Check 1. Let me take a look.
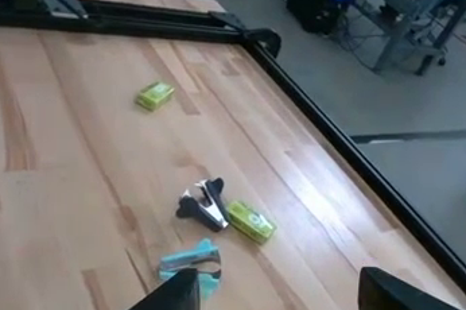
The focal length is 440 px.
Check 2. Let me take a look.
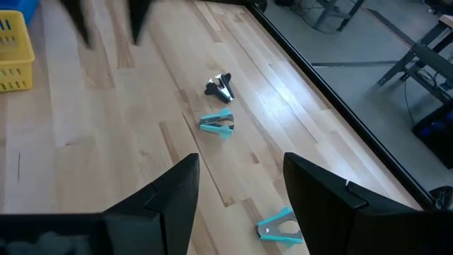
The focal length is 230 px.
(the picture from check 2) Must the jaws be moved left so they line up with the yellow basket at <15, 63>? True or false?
true
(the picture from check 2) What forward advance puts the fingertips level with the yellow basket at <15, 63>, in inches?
around 7.5 inches
